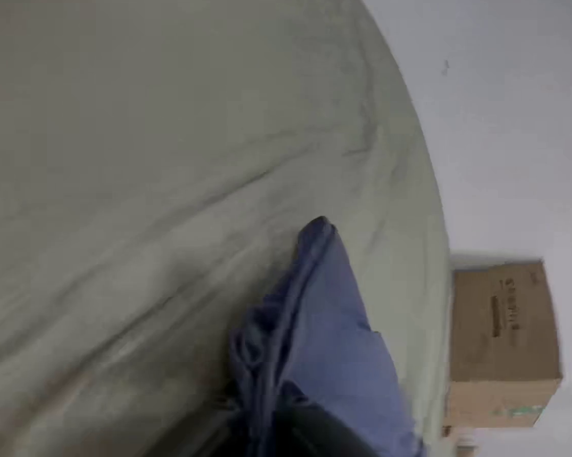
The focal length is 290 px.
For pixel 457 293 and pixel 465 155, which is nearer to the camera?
pixel 465 155

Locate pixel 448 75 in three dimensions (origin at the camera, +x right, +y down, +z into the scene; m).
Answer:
(0.554, -0.533, 0.814)

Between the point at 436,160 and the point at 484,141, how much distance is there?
20.7 centimetres

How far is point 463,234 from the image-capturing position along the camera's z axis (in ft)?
3.83

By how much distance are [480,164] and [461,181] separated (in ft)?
0.35

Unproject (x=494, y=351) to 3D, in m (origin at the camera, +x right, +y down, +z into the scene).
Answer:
(0.831, 0.446, 0.884)

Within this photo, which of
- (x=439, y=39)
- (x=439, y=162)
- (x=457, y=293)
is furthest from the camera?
(x=457, y=293)

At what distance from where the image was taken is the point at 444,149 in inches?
38.86

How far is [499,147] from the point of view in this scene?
0.88 meters

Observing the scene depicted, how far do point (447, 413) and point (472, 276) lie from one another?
0.65 m

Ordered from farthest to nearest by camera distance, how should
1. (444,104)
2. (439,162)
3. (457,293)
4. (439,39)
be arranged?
(457,293)
(439,162)
(444,104)
(439,39)

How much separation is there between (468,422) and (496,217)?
0.96 meters

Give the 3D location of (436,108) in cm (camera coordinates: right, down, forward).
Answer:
(53.6, -43.8, 90.6)

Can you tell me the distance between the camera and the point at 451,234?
119.6 centimetres

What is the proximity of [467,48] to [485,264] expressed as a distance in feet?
3.19

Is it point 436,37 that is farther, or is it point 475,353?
point 475,353

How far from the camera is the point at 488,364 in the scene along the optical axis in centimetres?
85.6

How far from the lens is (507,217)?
1021mm

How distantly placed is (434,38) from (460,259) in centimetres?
97.4

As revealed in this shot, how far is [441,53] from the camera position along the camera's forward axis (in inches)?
30.66

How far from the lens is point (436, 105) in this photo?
0.90 metres

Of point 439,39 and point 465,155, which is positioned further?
point 465,155

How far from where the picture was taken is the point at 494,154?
0.91 metres
